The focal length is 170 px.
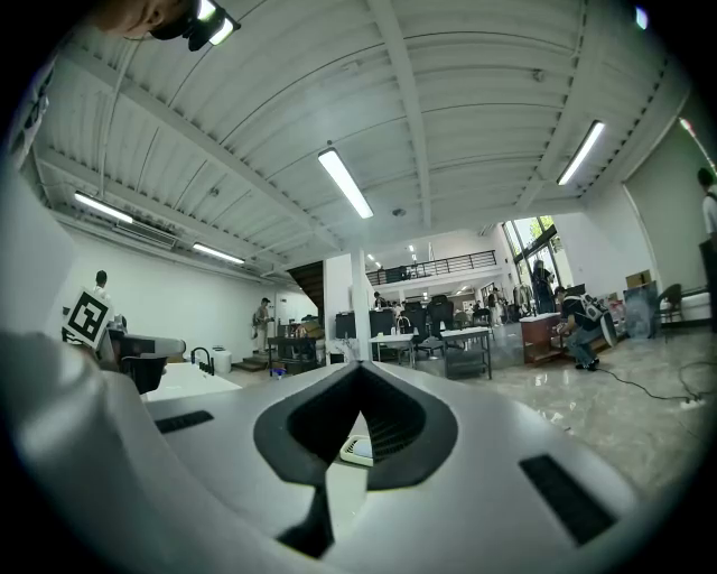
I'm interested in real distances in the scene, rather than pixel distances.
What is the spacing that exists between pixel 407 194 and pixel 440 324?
251.6cm

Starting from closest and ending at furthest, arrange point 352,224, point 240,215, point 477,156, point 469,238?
point 477,156 < point 240,215 < point 352,224 < point 469,238

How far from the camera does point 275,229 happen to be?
9.993 ft

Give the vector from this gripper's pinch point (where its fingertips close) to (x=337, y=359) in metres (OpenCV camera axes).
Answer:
(-0.391, 1.341, 2.672)

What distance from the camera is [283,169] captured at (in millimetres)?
1829

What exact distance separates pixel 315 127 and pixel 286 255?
3.420m

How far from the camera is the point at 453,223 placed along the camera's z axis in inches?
120.40

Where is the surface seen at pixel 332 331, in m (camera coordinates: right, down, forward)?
(-0.658, 1.200, 3.796)

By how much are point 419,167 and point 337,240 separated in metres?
2.339

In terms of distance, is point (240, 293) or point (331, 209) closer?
point (331, 209)

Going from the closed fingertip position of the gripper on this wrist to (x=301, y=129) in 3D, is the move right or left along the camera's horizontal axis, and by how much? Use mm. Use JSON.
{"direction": "left", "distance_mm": 599}

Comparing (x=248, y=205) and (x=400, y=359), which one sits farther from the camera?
(x=400, y=359)

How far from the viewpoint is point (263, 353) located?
14.857 ft

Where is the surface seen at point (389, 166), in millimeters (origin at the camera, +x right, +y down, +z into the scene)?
(375, -1478, 1959)

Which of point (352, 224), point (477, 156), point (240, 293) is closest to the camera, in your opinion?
point (477, 156)

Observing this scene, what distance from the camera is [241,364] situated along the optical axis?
3635 millimetres

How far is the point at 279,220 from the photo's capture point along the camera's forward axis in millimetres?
2820

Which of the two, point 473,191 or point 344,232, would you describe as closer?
point 473,191

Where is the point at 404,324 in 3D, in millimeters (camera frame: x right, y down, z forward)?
(892, 904, 3276)

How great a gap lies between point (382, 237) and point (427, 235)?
3.046 ft

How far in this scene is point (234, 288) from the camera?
4.182 m

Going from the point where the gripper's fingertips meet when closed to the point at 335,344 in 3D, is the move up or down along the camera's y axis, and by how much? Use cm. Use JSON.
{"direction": "down", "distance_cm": 109.8}

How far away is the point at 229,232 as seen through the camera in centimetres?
288.9

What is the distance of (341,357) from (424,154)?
316.9cm

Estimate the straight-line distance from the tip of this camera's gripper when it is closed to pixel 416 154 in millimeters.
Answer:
2253

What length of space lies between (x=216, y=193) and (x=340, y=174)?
6.224ft

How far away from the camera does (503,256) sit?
180.65 inches
